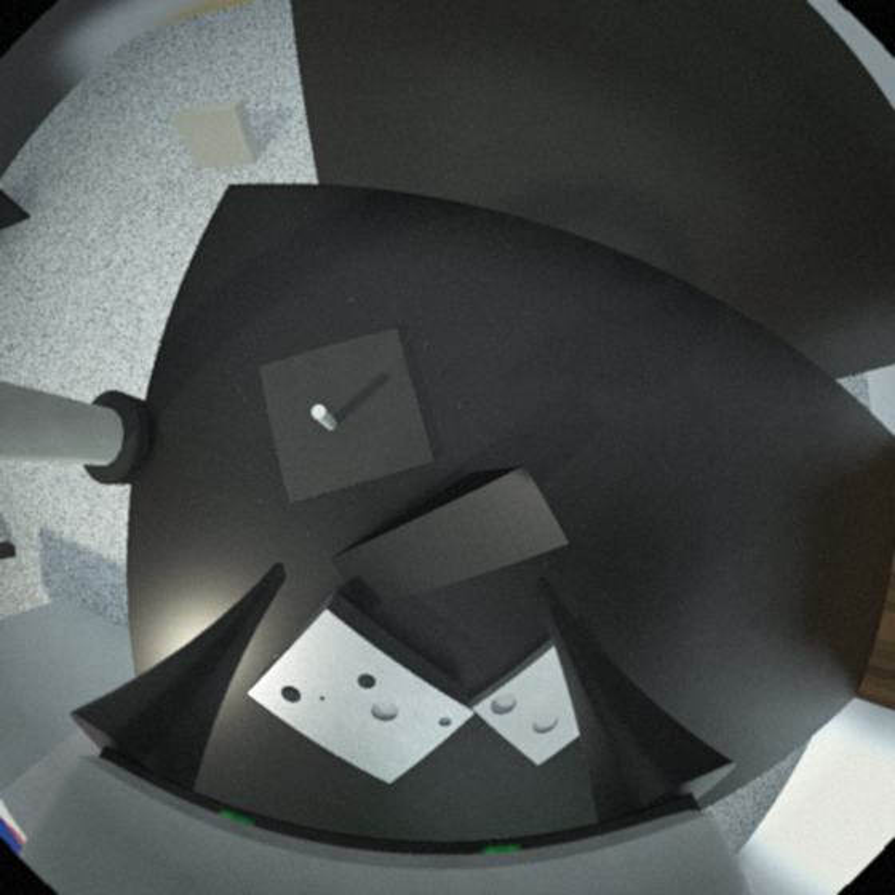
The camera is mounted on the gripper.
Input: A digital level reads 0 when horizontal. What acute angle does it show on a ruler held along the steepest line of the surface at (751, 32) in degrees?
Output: Approx. 90°.
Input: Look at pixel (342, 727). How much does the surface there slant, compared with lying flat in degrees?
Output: Approx. 0°.
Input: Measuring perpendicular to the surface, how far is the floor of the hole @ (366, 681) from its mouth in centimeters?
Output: Approx. 1.4 centimetres.
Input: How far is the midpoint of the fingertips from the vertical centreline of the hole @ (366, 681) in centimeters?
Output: Approx. 12.4 centimetres.
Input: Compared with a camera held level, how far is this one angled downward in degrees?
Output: Approx. 80°.
